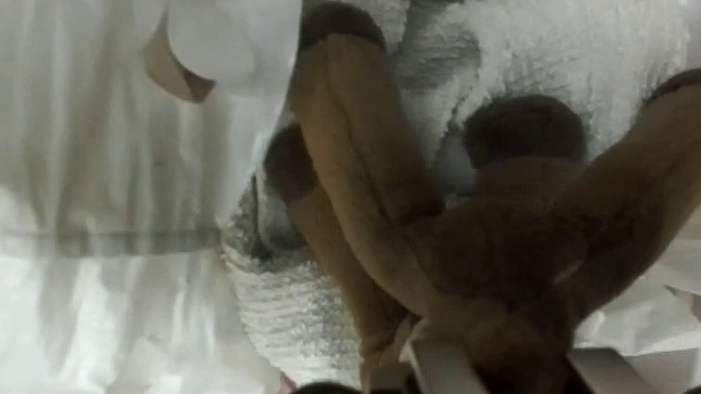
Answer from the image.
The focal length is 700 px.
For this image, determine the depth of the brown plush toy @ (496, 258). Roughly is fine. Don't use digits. One hundred thirty-three millimetres.
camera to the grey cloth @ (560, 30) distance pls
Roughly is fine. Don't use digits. Two hundred nine millimetres.
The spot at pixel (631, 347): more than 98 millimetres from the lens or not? Yep.
